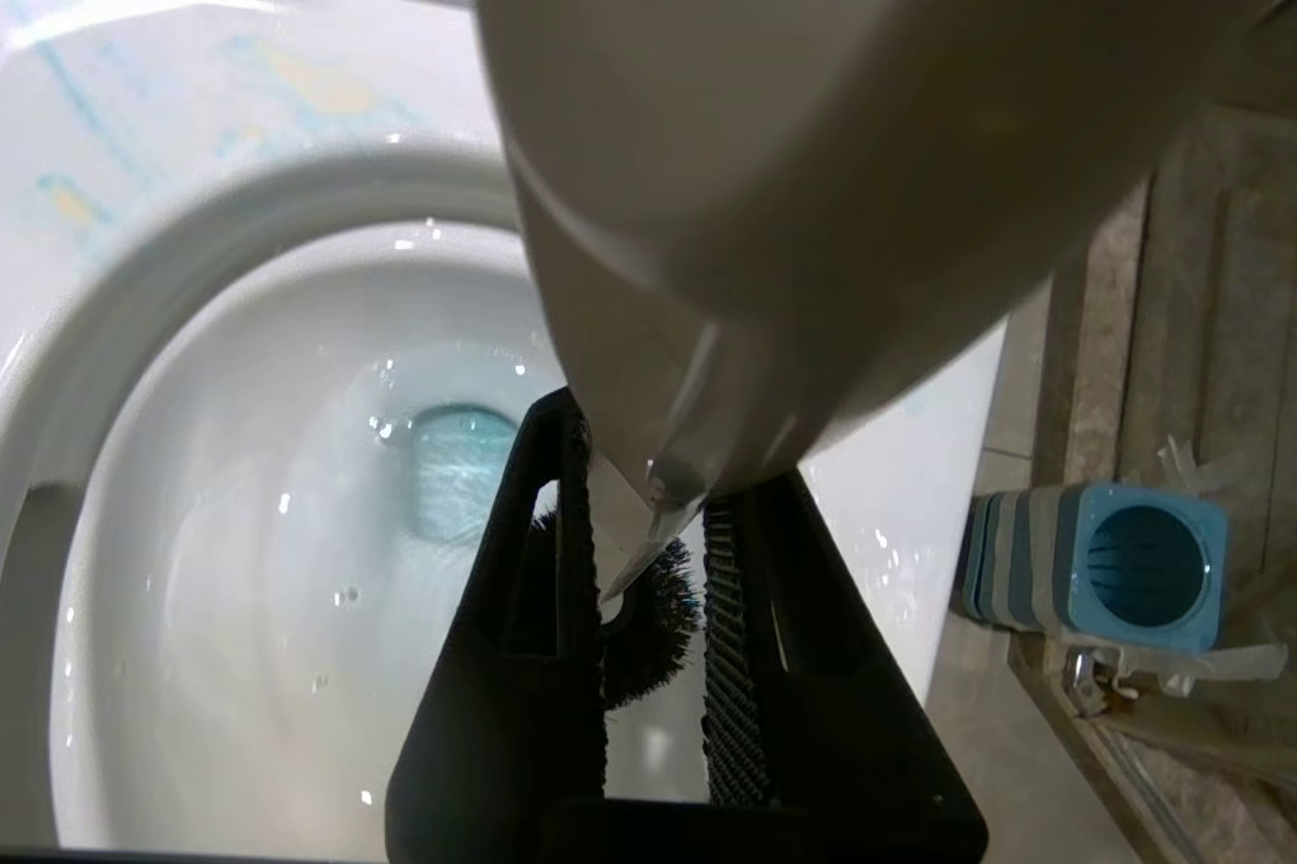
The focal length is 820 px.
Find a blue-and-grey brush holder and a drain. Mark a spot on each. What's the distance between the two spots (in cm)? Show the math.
Blue-and-grey brush holder: pixel (1126, 566), depth ≈ 54.7 cm
Drain: pixel (459, 463), depth ≈ 47.1 cm
Gap in the image plane ≈ 44.4 cm
Depth gap = 54.7 - 47.1 = 7.6 cm
Total distance = √(gap in the image plane² + depth gap²) = √(44.4² + 7.6²) = 45.0 cm
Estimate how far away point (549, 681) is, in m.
0.082
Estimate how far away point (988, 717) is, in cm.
68.9
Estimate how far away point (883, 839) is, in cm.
6.8
